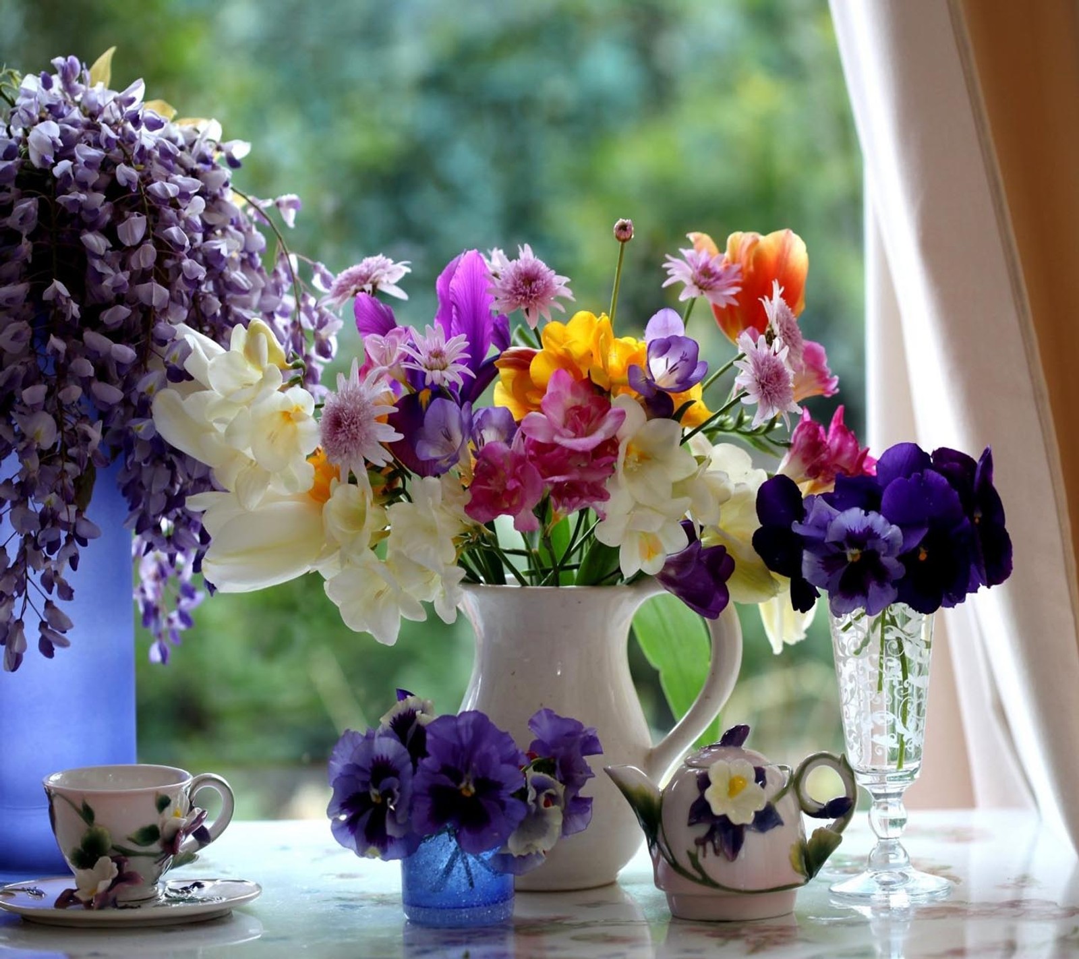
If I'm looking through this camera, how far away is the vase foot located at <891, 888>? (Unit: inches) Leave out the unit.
42.2

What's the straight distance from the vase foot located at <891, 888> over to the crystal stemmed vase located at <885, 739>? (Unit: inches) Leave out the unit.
3.2

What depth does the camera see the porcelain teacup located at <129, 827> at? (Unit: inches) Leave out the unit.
39.8

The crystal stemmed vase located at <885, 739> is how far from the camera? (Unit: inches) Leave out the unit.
41.8

